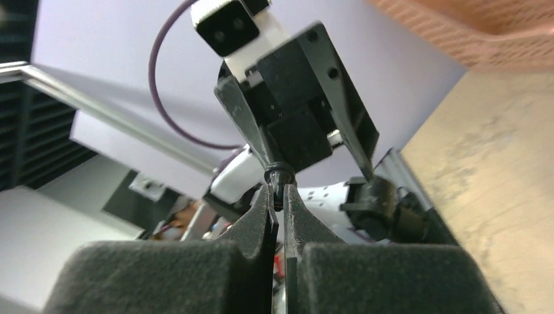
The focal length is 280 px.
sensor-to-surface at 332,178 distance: 30.8 inches
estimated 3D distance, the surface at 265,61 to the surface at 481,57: 18.4 inches
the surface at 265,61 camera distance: 8.9 inches
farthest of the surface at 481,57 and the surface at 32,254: The surface at 32,254
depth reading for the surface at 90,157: 147.3 inches
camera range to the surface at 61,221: 119.4 inches
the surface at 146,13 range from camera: 24.8 inches
